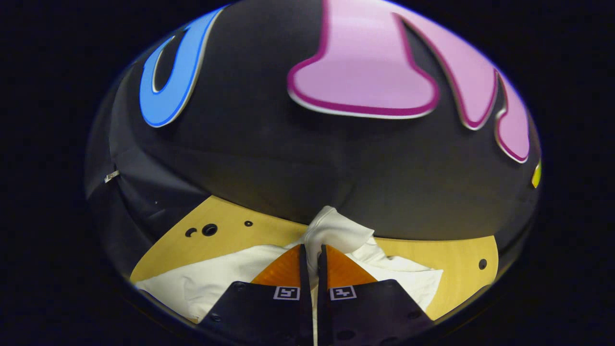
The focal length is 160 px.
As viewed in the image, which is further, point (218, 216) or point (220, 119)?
point (218, 216)

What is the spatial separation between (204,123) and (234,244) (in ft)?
0.751

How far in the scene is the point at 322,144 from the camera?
165mm

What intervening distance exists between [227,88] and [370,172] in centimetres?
20.1

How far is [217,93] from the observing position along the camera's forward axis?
13.3 centimetres

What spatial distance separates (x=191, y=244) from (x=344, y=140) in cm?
32.1

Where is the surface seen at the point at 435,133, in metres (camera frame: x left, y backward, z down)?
(-0.130, -0.112, -0.051)

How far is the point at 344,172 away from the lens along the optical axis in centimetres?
18.7

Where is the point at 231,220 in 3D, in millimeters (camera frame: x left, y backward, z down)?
(158, -279, 101)

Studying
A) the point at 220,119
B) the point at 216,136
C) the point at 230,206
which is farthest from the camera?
the point at 230,206

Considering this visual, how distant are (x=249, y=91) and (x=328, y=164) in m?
0.131

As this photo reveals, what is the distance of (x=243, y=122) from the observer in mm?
163

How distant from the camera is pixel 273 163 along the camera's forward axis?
0.206 m

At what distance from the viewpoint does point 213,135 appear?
7.49 inches

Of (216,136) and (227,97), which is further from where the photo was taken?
(216,136)

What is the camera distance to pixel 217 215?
288mm

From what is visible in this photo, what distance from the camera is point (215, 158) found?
231mm

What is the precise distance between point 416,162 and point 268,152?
0.606 feet

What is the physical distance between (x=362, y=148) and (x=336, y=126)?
0.133 ft

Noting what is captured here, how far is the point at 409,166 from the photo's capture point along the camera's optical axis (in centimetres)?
15.4

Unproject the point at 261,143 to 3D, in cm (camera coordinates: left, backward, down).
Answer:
(5.9, -18.3, -4.8)

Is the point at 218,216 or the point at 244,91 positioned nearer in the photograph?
the point at 244,91

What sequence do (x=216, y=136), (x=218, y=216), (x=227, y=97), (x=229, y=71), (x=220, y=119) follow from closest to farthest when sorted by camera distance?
(x=229, y=71)
(x=227, y=97)
(x=220, y=119)
(x=216, y=136)
(x=218, y=216)
